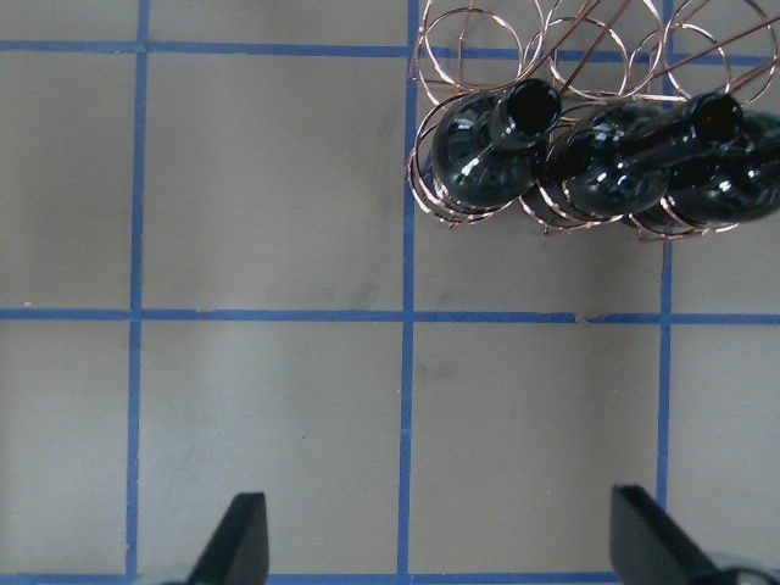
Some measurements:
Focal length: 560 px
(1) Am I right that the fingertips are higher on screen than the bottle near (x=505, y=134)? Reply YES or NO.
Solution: NO.
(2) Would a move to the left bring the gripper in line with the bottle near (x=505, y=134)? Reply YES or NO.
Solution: NO
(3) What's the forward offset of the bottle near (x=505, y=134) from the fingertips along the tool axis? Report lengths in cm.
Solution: 12.3 centimeters more.
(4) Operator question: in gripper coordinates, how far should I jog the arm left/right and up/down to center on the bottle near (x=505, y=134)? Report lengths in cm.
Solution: Move the gripper 4.2 centimeters right and 12.4 centimeters up.
